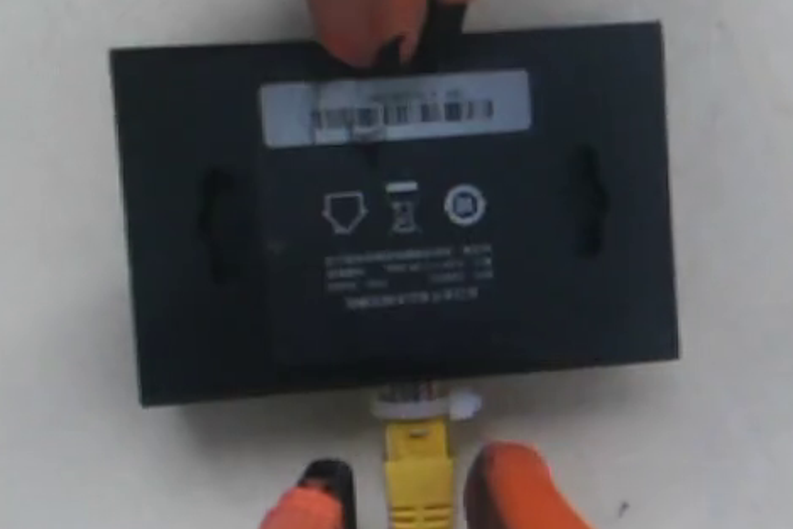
**Question:** How long is the white label at (425,107) in actual size?
**Answer:** 4 cm.

